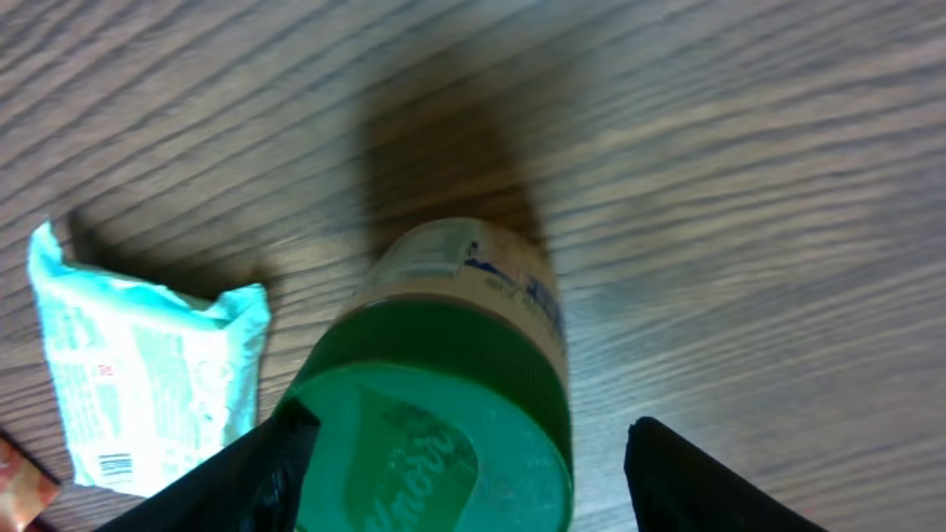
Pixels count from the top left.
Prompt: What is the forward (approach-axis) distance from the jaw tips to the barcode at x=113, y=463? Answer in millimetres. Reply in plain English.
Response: Projected onto the approach axis, the distance from the fingertips to the barcode at x=113, y=463 comes to 68mm.

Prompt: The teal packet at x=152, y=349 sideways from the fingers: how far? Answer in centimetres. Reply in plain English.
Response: I need to move sideways to line up with the teal packet at x=152, y=349, and the move is 10cm to the left.

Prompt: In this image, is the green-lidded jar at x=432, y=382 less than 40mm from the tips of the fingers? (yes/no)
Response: yes

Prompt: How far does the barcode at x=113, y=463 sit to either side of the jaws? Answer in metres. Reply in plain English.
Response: In the left-right direction, the barcode at x=113, y=463 is displaced from the claw by 0.14m to the left.

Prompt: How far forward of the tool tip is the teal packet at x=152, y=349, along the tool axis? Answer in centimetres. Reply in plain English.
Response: Along the tool axis, the teal packet at x=152, y=349 sits beyond the tool tip by 6cm.

